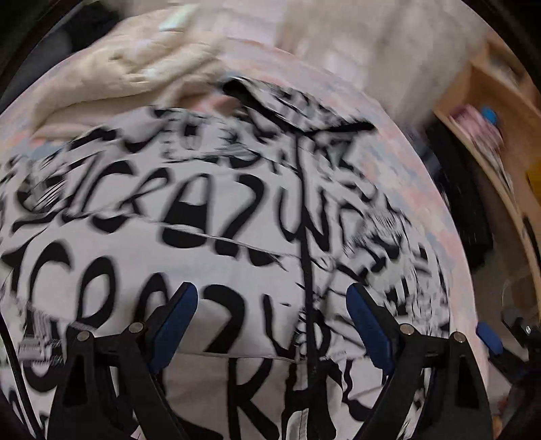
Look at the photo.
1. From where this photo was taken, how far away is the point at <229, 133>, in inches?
Maybe 10.1 inches.
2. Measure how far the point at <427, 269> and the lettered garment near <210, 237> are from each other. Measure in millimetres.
Estimated: 345 millimetres.
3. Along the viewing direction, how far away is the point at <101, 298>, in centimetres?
Approximately 11.3 centimetres.
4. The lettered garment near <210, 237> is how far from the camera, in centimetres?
It's roughly 17.9 centimetres from the lens.
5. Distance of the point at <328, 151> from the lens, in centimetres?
32.2 centimetres from the camera.
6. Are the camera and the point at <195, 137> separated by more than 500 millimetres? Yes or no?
No
